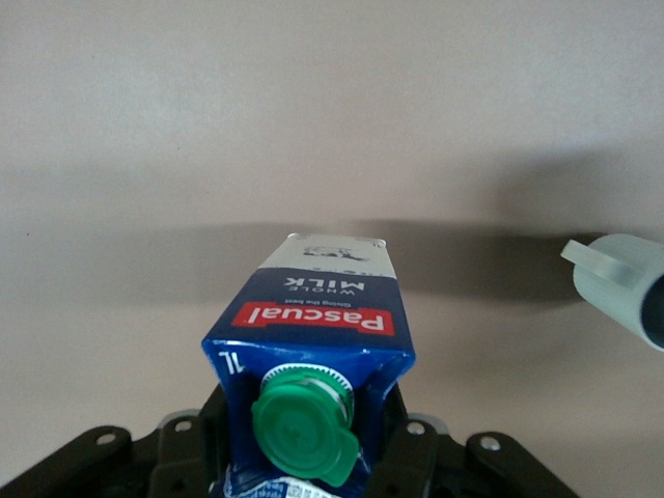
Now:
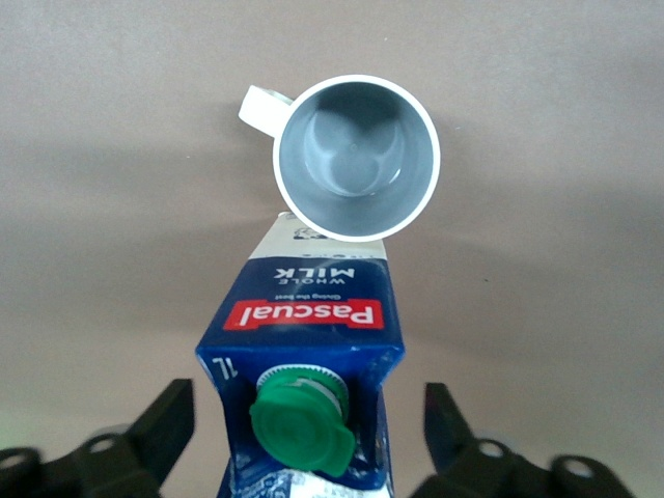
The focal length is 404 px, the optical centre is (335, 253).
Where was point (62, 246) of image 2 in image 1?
hidden
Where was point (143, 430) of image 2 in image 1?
on the gripper
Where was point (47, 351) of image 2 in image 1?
hidden
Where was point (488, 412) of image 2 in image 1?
out of view
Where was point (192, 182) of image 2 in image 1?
[477, 302]
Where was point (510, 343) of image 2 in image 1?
out of view
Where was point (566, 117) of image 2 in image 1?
out of view
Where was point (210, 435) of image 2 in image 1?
hidden
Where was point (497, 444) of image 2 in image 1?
on the gripper
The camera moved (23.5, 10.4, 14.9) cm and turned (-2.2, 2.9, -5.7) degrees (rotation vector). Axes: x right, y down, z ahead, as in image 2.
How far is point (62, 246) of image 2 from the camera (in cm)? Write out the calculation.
In image 1: hidden, so can't triangulate
Depth by eye ≈ 32.3 cm
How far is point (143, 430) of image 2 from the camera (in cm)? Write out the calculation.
In image 1: it moves with the camera, so can't triangulate
Depth by eye ≈ 11.6 cm
